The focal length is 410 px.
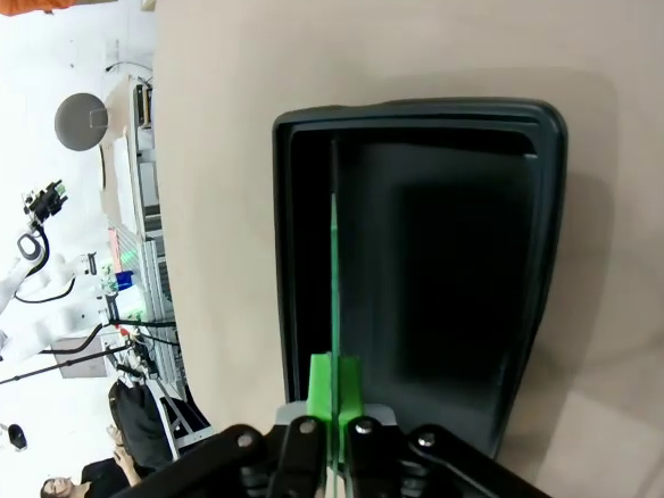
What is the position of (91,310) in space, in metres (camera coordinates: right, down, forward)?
(-0.930, 0.230, 1.369)

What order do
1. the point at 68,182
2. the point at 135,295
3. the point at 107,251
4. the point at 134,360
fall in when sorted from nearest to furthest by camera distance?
1. the point at 135,295
2. the point at 134,360
3. the point at 107,251
4. the point at 68,182

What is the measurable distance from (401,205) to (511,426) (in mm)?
109

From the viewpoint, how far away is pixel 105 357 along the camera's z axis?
242.5 centimetres

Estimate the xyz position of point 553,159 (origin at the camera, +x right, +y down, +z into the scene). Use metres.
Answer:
(0.059, -0.024, 0.096)

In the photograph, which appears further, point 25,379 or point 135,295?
point 25,379

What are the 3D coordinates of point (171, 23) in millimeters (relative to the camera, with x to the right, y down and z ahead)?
(-181, -259, 388)

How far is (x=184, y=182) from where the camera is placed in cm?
40.8

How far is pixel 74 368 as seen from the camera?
2.364 m

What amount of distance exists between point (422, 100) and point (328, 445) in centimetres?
11.3

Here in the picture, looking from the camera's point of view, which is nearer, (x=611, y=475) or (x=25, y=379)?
(x=611, y=475)

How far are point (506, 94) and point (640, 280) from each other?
7.9cm

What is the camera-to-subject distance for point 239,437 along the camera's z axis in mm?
99

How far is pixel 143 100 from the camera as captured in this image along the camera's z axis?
4.651ft

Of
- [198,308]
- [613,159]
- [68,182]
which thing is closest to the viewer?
[613,159]

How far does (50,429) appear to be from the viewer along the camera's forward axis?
2288 mm

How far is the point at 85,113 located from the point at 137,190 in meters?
0.536

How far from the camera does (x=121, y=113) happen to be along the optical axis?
1.317 m

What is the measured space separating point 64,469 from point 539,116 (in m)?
3.545

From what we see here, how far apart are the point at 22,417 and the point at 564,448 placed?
130.98 inches

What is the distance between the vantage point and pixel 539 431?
13.9 centimetres

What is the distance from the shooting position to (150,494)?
0.247 ft
